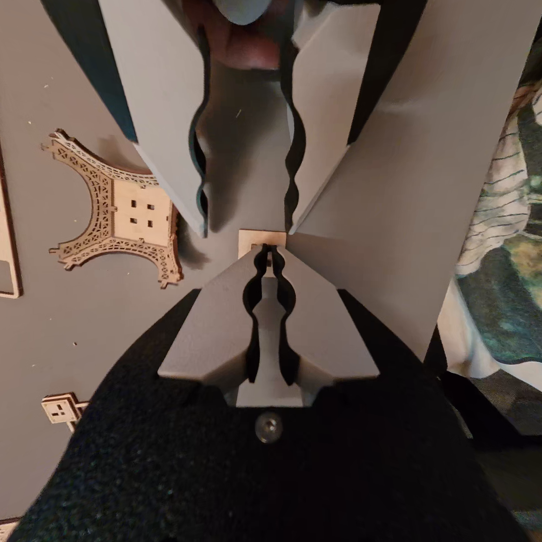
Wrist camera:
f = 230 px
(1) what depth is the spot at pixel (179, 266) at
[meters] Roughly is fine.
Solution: 0.14 m
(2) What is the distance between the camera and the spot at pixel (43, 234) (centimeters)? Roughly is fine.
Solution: 16 cm
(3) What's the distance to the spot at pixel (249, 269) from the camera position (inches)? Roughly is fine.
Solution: 4 in
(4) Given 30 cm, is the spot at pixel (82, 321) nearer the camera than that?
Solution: yes
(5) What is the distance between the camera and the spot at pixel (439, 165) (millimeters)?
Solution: 144 mm
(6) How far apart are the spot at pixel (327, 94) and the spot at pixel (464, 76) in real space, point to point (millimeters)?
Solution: 115 mm
